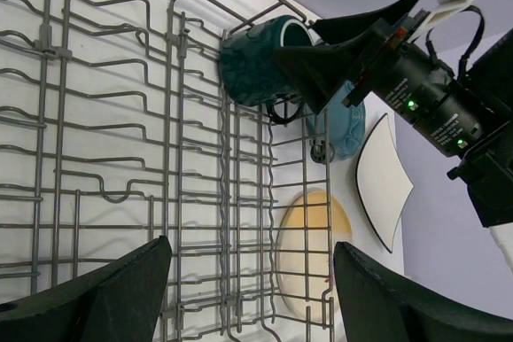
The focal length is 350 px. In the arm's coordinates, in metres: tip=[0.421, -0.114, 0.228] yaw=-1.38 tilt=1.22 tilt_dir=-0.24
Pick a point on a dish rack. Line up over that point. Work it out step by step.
Dish rack: pixel (119, 145)
Going straight down, the gripper lands at: (72, 249)
Error right in the image: about 0.032 m
Error up in the image: about 0.098 m
Image right, in the arm's axes = (cos(yaw), sin(yaw)) = (cos(-1.38), sin(-1.38)) = (0.190, -0.982)
Image up, in the arm's axes = (-sin(yaw), cos(yaw)) = (0.982, 0.190)
Move = error right * image right + error up * image up = 0.032 * (0.190, -0.982) + 0.098 * (0.982, 0.190) = (0.102, -0.013) m
Goal = tip + move = (0.421, -0.114) + (0.102, -0.013) = (0.523, -0.127) m
Length of the move = sqrt(0.102^2 + (-0.013)^2) = 0.103 m
Lined up before moving (within 0.02 m)? 0.103 >= 0.02, so no
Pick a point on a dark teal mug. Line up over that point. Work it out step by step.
Dark teal mug: pixel (254, 81)
Going straight down, the gripper lands at: (72, 249)
Error right in the image: about 0.157 m
Error up in the image: about 0.192 m
Image right, in the arm's axes = (cos(yaw), sin(yaw)) = (cos(-1.38), sin(-1.38)) = (0.190, -0.982)
Image up, in the arm's axes = (-sin(yaw), cos(yaw)) = (0.982, 0.190)
Move = error right * image right + error up * image up = 0.157 * (0.190, -0.982) + 0.192 * (0.982, 0.190) = (0.218, -0.118) m
Goal = tip + move = (0.421, -0.114) + (0.218, -0.118) = (0.639, -0.232) m
Length of the move = sqrt(0.218^2 + (-0.118)^2) = 0.248 m
Lined up before moving (within 0.02 m)? 0.248 >= 0.02, so no
